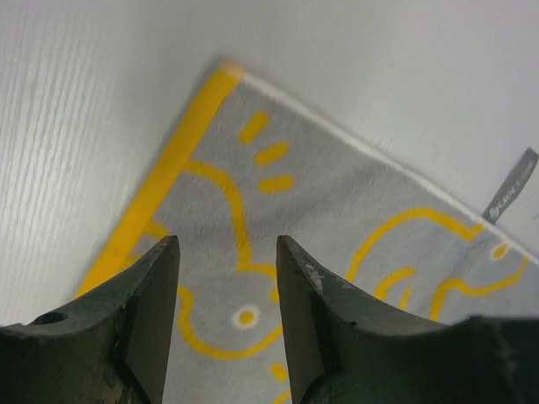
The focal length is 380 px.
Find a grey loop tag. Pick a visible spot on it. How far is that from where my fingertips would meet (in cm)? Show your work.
Where the fingertips would meet: at (226, 242), depth ≈ 14.9 cm
Grey loop tag: at (521, 172), depth ≈ 27.6 cm
Ahead = object depth − fingertip depth = 27.6 − 14.9 = 12.7 cm
Right of the fingertips ≈ 21.5 cm
Down from the fingertips ≈ -3.5 cm
Total distance = √(ahead² + right² + down²) = √(12.7² + 21.5² + (-3.5)²) = 25.2 cm
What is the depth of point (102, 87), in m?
0.186
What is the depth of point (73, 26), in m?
0.174
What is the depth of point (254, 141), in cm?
21.5
